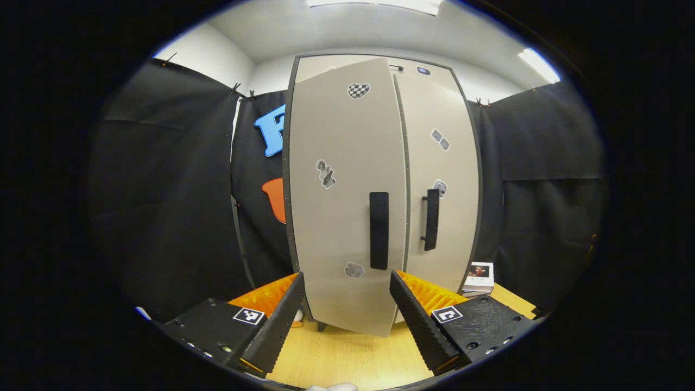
Operator: Distance of the spot at (366, 213) from the lens (inches)?
Robot: Roughly 11.2 in
Operator: The spot at (468, 267) — depth (inches)?
Robot: Roughly 14.7 in
Operator: Quick one: depth of the spot at (300, 133) (inches)?
Robot: Roughly 13.3 in
Operator: The spot at (385, 67) is how far from the camera (inches)?
Robot: Roughly 8.9 in
Operator: Check: the spot at (444, 262) nearer than 7 in to camera? True or false?
Robot: False
Operator: Say which is nearer to the lens: the spot at (418, 151) or the spot at (334, 136).
Robot: The spot at (418, 151)
Operator: Measure the spot at (444, 262) to the spot at (300, 133), straight line. Give it in inches.
Robot: Roughly 17.6 in
